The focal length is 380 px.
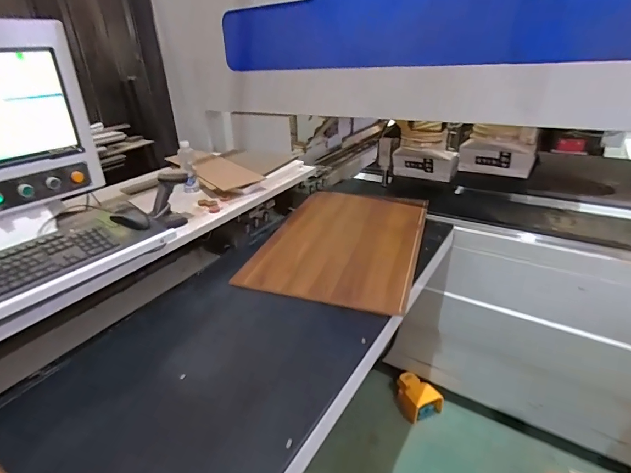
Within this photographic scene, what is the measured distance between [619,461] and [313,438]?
4.623ft

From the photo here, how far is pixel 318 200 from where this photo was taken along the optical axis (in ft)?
5.39

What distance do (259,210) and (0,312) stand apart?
0.84 m

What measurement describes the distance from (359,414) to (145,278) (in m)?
1.11

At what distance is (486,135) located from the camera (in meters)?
1.40

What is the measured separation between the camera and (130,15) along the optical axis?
2240 mm

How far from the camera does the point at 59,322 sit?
1.14 meters

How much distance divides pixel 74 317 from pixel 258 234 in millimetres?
660

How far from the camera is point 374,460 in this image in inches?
63.67

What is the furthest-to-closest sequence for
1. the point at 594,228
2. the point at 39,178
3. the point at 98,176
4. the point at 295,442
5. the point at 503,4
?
the point at 594,228
the point at 503,4
the point at 98,176
the point at 39,178
the point at 295,442

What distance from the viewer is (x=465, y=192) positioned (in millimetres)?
1809

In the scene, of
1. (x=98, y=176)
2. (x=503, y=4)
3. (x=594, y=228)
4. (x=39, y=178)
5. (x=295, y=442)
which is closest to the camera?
(x=295, y=442)

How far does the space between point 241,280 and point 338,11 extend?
3.284 ft

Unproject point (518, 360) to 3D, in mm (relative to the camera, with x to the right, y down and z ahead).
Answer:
(848, 524, 1648)

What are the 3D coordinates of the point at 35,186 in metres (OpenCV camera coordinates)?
(-0.696, -0.124, 0.889)

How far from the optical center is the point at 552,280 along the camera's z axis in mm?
1412

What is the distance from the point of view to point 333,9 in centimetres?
134.2

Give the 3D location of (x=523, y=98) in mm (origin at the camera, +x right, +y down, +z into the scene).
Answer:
(687, -459, 1301)

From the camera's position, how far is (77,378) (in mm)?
810

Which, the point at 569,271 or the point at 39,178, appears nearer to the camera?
the point at 39,178

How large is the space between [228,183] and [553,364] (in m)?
1.48

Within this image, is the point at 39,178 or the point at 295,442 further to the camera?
the point at 39,178

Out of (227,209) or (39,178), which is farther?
(227,209)
